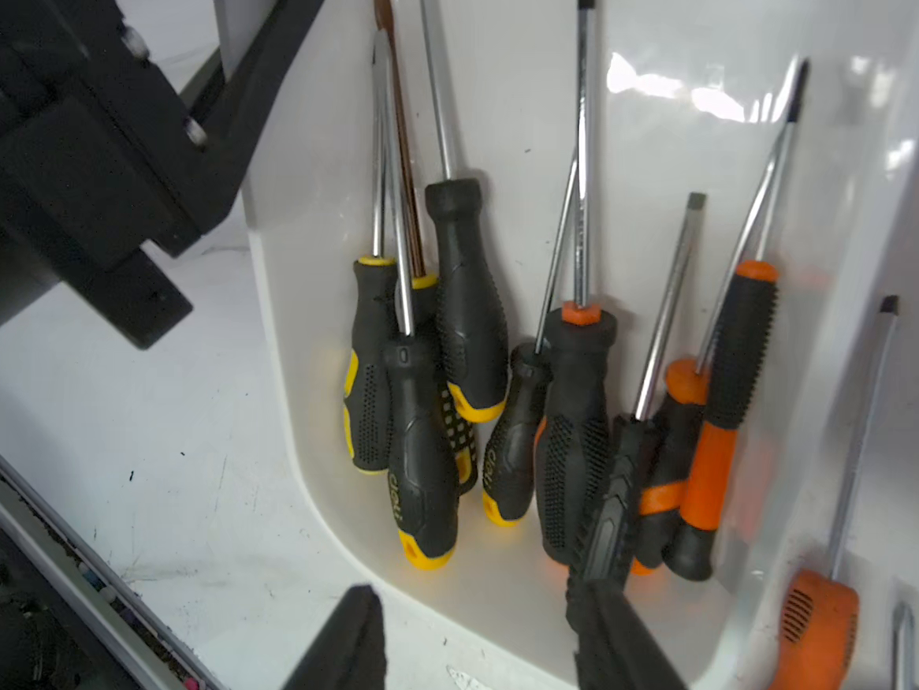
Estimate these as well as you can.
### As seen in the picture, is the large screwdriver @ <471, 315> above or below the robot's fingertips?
In the picture, the large screwdriver @ <471, 315> is above the robot's fingertips.

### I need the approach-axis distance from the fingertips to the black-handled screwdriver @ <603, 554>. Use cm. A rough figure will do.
Estimated 6 centimeters.

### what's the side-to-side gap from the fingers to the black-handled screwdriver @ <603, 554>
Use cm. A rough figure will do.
4 centimeters right to line up with the black-handled screwdriver @ <603, 554>.

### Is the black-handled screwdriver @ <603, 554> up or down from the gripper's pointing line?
In the gripper's frame, the vertical direction toward the black-handled screwdriver @ <603, 554> is down.

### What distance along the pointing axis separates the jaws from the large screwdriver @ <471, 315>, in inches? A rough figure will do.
That'd be 4 inches.

